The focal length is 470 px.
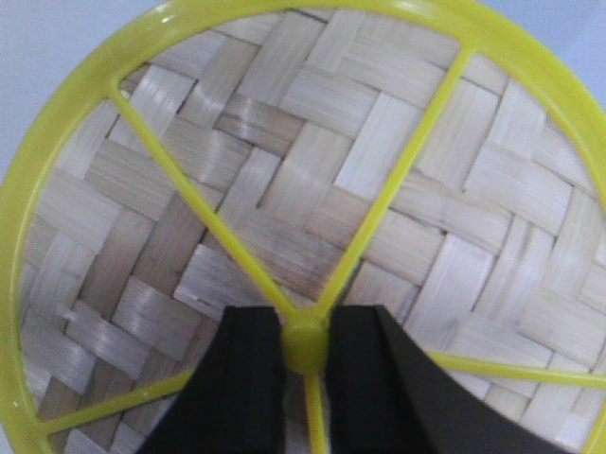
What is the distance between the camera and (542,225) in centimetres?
13.6

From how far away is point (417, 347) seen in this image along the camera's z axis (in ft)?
0.307

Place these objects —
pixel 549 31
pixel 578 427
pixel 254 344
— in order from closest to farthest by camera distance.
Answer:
pixel 254 344 < pixel 578 427 < pixel 549 31

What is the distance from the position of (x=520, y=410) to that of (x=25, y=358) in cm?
14.2

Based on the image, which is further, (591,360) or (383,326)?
(591,360)

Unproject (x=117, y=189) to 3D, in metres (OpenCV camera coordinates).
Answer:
(-0.054, -0.008, 0.140)

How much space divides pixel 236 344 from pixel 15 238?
0.285 ft

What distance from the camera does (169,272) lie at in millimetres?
133

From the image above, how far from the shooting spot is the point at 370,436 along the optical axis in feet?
0.264

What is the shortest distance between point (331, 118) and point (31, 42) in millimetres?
253

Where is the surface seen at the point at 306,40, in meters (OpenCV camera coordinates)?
(0.002, -0.055, 0.147)

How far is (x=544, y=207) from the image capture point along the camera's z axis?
13.7 centimetres

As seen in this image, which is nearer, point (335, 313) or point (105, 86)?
point (335, 313)

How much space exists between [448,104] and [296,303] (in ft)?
0.243

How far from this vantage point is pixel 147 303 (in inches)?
5.23

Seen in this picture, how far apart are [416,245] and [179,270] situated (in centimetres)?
6.7

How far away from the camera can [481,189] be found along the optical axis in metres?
0.135

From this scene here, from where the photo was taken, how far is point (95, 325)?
13.5 centimetres

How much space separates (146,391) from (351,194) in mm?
79

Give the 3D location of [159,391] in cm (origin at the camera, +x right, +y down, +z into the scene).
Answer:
(-3.9, 4.8, 13.0)

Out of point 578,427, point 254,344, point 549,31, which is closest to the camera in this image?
point 254,344

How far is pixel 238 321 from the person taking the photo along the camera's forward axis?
0.346 ft
